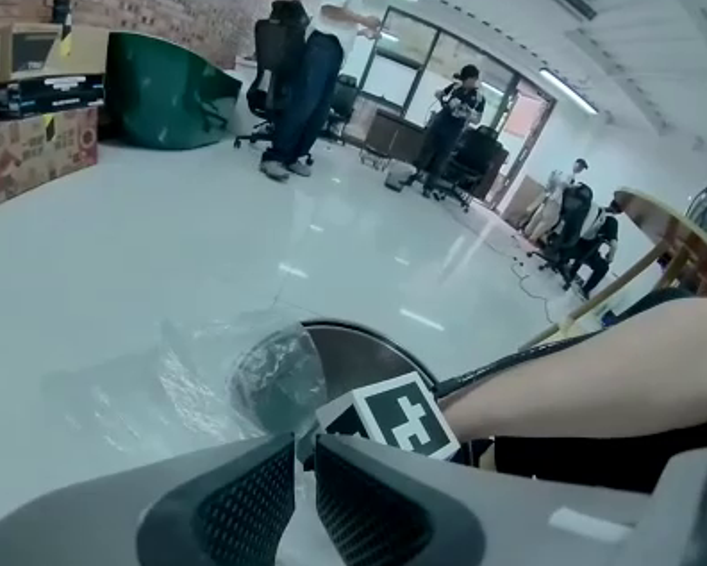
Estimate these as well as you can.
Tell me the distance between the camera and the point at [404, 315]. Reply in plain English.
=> From the viewpoint of this photo, the point at [404, 315] is 95.1 cm away.
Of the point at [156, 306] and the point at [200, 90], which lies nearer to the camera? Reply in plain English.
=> Of the point at [156, 306] and the point at [200, 90], the one in front from the camera's view is the point at [156, 306].
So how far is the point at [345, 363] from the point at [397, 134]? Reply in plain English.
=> The point at [345, 363] and the point at [397, 134] sit about 389.2 cm from each other.
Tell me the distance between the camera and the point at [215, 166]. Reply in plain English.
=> The depth of the point at [215, 166] is 140.8 cm.
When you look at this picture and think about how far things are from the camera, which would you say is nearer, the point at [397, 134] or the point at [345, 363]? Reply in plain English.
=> Weighing the point at [397, 134] against the point at [345, 363] for camera distance, the nearer is the point at [345, 363].
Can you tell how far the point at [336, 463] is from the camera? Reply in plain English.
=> The depth at the point at [336, 463] is 8.7 cm.
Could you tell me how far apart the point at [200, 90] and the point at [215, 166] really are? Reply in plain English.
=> The straight-line distance between the point at [200, 90] and the point at [215, 166] is 53.1 cm.
